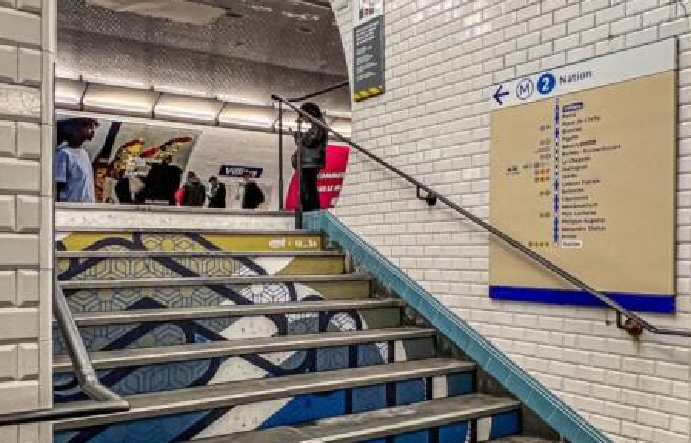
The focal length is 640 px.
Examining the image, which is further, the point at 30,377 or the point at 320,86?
the point at 320,86

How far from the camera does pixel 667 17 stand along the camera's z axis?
9.62 feet

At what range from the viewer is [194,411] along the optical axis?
286cm

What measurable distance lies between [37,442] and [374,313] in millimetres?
2769

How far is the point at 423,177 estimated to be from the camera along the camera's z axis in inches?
164

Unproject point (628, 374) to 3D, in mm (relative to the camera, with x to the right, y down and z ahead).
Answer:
(1312, 712, 3070)

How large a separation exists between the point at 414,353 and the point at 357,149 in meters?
1.52

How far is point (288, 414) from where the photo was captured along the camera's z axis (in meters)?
3.12

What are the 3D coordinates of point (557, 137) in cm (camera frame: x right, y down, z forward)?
(108, -43, 333)

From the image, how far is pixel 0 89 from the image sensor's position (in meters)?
1.47

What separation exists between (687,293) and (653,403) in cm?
53

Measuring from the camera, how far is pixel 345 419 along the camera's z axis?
3210 mm

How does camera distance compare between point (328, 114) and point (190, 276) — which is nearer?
point (190, 276)

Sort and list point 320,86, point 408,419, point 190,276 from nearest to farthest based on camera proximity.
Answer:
point 408,419 < point 190,276 < point 320,86

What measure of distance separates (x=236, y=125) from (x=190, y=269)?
25.5 ft

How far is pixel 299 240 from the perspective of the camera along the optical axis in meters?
4.78

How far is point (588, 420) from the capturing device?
3245 millimetres

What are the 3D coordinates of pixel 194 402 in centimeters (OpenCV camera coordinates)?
(-67, 81, 285)

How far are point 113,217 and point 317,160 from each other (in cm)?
181

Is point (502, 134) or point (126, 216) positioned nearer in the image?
point (502, 134)

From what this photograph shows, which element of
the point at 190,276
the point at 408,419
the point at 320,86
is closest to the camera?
the point at 408,419

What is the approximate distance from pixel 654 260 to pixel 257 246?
2.60 meters

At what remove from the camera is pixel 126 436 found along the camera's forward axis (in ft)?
8.78
